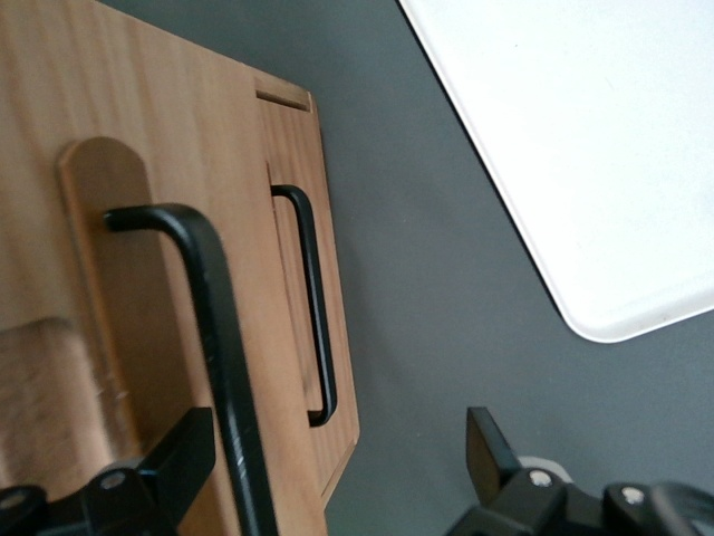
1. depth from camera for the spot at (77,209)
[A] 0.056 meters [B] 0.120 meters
[B] 0.120 meters
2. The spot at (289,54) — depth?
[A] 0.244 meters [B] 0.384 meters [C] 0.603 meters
[B] 0.384 meters
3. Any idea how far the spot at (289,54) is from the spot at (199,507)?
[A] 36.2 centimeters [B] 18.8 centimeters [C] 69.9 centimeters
[A] 36.2 centimeters
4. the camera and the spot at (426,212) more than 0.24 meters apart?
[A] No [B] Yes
[B] Yes
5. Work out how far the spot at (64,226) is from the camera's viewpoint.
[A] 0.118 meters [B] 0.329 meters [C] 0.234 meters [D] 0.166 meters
[A] 0.118 meters
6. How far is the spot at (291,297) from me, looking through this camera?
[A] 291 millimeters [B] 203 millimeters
[A] 291 millimeters
